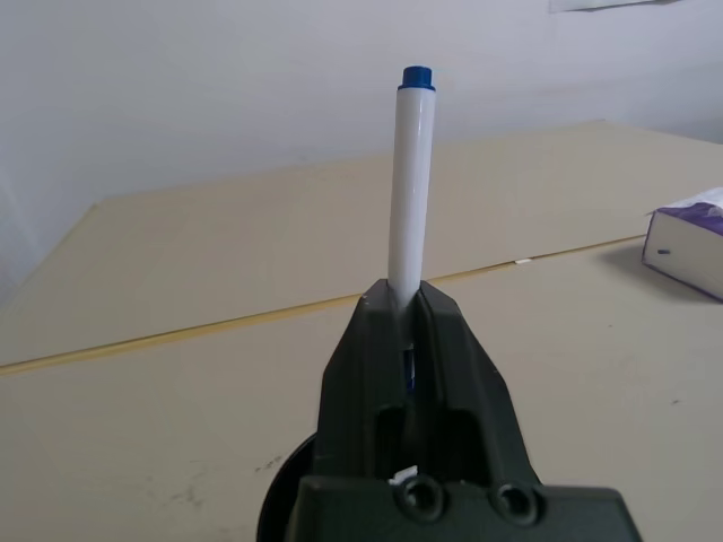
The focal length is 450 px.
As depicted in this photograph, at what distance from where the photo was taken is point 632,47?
1000mm

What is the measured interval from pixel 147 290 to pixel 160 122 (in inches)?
17.10

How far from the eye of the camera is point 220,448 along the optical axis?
0.986ft

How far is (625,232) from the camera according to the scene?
1.709 feet

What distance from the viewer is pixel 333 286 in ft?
1.570

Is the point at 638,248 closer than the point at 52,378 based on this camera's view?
No

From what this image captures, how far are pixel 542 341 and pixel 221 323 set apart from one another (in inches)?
11.59

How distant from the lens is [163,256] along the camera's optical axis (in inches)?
23.27

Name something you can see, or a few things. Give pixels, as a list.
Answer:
- blue cap [417,78]

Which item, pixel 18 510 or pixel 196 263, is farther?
pixel 196 263

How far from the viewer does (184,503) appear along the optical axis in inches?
10.55

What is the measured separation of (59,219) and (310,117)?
507 millimetres

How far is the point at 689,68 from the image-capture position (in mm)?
1058

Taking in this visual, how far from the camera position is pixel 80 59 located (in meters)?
0.745

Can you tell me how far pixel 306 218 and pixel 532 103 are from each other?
63.2cm

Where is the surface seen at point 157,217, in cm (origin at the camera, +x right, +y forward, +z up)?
(-33.1, 72.2, 9.1)

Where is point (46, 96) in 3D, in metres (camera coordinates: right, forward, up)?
(-0.533, 0.751, 0.301)

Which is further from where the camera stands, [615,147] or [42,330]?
[615,147]
